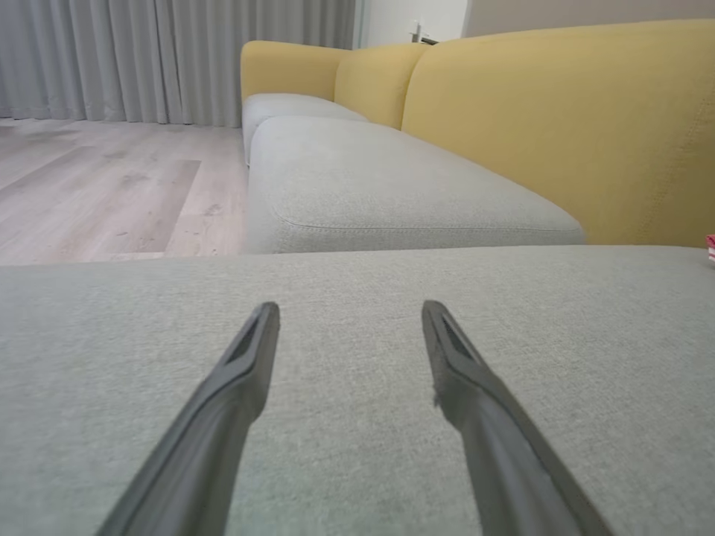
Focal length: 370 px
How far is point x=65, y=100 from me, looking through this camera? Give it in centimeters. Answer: 279.1 cm
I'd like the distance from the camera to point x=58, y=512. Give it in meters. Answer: 0.107 m
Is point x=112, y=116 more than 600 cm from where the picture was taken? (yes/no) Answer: no
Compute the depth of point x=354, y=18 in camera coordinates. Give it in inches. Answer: 122.0 in
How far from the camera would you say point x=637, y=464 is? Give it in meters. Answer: 0.144 m
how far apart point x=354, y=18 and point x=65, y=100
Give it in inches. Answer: 95.9 in
